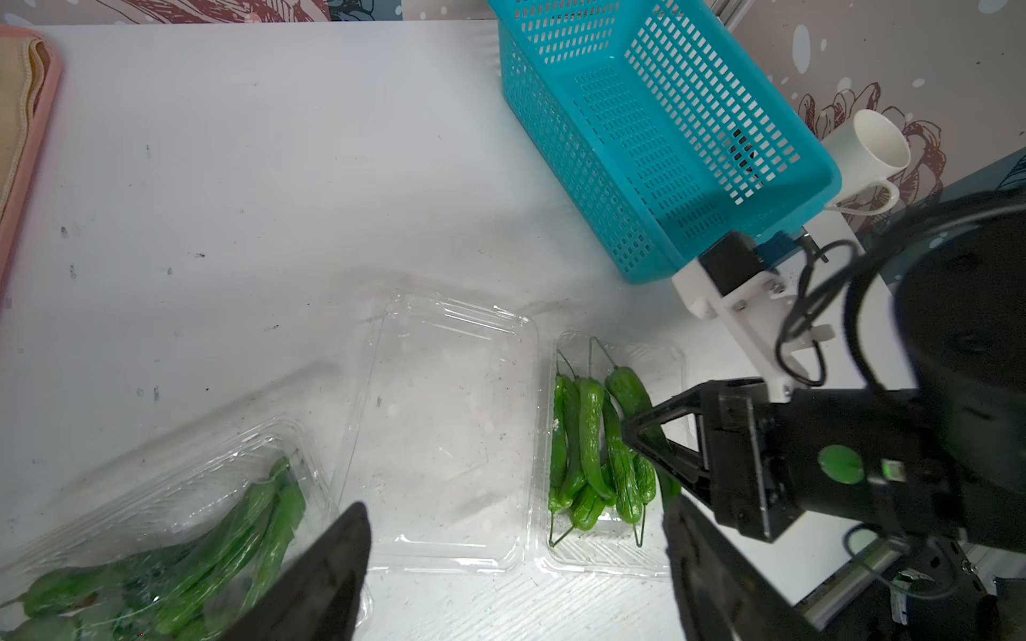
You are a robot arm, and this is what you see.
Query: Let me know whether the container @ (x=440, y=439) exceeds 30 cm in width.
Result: no
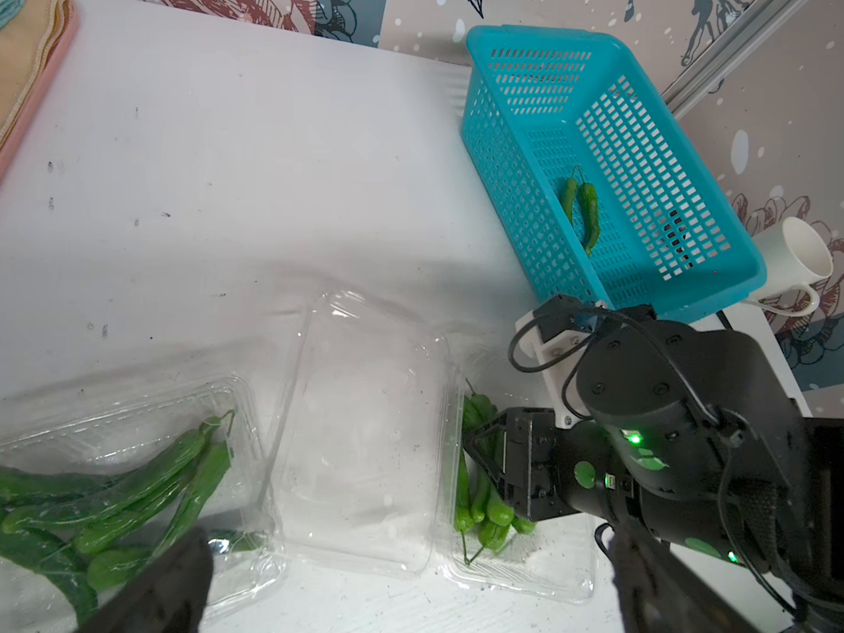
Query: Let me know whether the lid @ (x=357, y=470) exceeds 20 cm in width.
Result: no
